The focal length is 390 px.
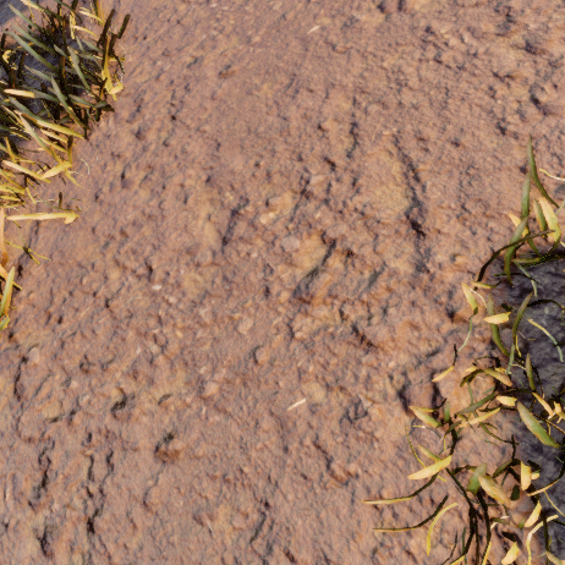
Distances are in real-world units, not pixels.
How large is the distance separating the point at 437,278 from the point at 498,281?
0.51 m

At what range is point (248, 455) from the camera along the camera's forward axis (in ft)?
11.3

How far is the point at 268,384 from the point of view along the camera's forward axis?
3.63m

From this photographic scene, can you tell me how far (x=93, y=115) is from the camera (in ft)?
20.7

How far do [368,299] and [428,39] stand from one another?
3.42 meters

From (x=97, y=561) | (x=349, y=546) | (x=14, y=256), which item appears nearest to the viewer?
(x=349, y=546)

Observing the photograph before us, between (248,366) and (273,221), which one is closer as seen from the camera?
(248,366)

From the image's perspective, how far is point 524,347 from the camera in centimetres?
311

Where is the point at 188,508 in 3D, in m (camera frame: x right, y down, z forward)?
(-0.82, 2.00, 3.44)

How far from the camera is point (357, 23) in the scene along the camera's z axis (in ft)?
17.3

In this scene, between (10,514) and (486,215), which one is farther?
(10,514)

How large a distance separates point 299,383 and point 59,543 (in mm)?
2818

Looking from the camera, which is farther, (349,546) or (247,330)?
(247,330)

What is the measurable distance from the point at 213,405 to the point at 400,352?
181cm

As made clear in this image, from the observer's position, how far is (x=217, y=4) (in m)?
6.56

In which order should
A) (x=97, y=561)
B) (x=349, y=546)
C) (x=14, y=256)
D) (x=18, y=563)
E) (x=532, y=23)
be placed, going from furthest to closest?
(x=14, y=256)
(x=532, y=23)
(x=18, y=563)
(x=97, y=561)
(x=349, y=546)

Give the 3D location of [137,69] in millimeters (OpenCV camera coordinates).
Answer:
(-2327, -3429, 6496)

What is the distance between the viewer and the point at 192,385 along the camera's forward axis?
3.86 metres

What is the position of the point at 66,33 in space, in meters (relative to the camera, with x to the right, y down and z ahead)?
(-4.10, -4.73, 7.74)

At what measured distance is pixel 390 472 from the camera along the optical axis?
3.04 m

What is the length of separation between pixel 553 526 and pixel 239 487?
2375mm

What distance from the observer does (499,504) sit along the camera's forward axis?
102 inches

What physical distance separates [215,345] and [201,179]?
222 centimetres
